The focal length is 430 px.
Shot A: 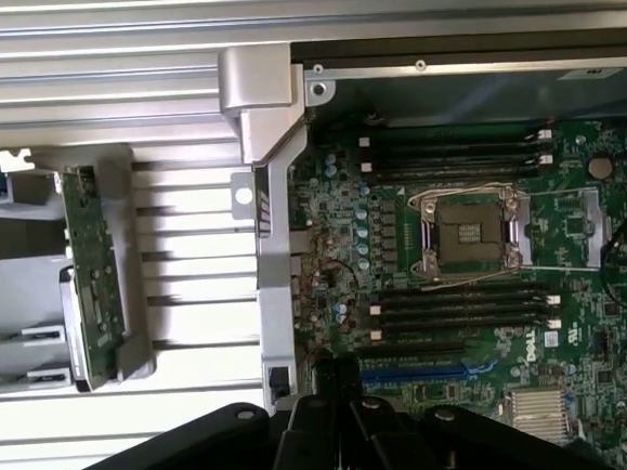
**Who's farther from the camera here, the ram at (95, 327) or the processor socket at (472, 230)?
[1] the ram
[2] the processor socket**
2

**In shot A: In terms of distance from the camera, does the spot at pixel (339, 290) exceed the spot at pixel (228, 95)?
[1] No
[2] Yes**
2

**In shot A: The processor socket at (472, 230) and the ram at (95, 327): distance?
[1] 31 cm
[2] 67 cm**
1

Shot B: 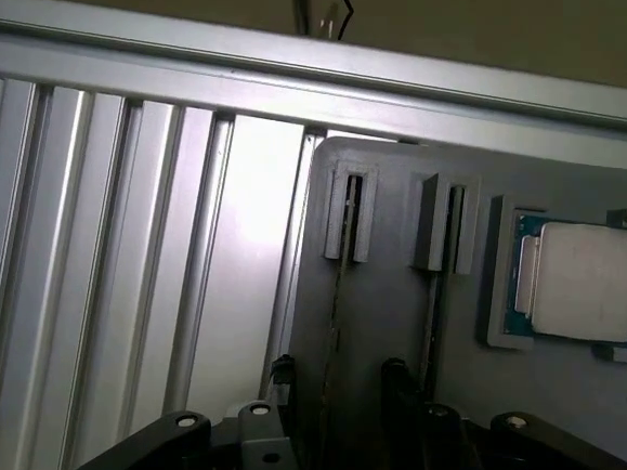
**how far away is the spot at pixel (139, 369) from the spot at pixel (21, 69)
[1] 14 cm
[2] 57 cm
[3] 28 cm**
1

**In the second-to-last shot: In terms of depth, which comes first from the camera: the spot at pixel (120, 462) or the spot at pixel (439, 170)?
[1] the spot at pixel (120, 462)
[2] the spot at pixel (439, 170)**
1

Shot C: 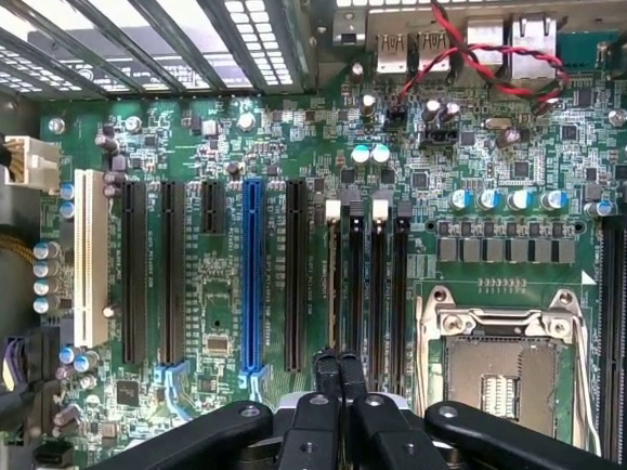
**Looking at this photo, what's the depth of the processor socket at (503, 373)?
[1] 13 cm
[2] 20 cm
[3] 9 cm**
2

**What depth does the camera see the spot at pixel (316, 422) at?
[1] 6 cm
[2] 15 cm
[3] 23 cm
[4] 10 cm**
4

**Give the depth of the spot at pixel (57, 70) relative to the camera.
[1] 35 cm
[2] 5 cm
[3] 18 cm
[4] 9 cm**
3

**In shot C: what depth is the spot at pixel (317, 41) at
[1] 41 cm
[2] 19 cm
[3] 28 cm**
2

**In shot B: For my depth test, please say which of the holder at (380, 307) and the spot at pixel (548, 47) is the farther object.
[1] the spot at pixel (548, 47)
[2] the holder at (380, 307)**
1

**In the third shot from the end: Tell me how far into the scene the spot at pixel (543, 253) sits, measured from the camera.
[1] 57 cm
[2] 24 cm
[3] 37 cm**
3

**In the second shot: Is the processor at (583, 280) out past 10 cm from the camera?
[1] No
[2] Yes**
2

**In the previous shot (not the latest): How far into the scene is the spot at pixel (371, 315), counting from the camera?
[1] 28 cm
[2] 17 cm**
2

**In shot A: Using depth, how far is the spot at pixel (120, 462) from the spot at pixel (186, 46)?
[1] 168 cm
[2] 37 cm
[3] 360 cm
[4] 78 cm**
2

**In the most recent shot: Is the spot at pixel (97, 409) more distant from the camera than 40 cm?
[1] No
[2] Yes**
1

